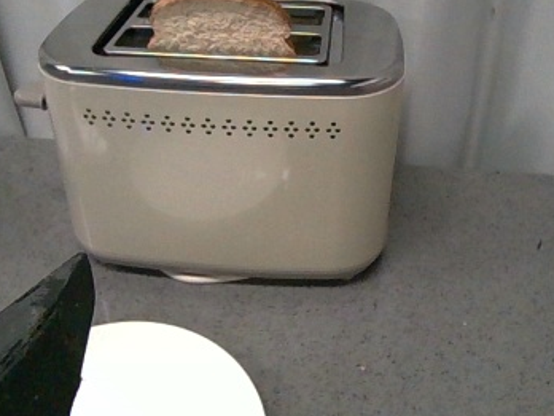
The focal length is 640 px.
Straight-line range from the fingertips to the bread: 0.327 meters.
